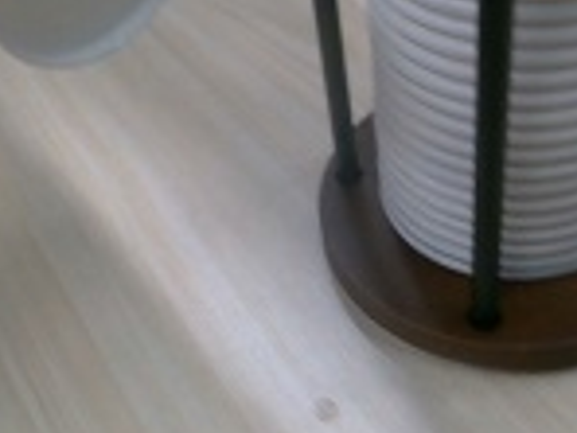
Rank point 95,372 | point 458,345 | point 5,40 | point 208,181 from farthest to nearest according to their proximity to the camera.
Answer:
point 208,181, point 95,372, point 458,345, point 5,40

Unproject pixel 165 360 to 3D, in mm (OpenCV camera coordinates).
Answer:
(-35, 41, 237)

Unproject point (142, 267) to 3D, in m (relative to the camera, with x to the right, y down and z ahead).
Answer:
(-0.046, 0.016, 0.261)

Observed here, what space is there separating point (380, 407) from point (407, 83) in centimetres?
8.2

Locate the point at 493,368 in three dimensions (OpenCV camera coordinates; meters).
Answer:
(0.052, 0.039, 0.221)

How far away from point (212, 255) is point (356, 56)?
10.3 cm

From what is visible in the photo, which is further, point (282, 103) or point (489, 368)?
point (282, 103)

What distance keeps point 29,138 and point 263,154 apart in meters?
0.092

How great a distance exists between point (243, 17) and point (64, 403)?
17.9cm

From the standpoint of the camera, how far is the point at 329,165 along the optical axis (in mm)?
264

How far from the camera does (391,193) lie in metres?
0.234

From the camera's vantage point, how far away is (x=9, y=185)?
295mm

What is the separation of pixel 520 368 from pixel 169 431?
0.300 feet

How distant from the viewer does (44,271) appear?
26.6cm

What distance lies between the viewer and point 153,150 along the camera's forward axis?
0.297m

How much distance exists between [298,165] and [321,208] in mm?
33

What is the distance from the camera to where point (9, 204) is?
289 millimetres

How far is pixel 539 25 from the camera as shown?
17.1cm

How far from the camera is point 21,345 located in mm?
247

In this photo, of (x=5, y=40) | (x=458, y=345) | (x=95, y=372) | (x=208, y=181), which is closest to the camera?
(x=5, y=40)

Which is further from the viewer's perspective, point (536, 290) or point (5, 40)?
point (536, 290)

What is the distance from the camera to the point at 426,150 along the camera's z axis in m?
0.206
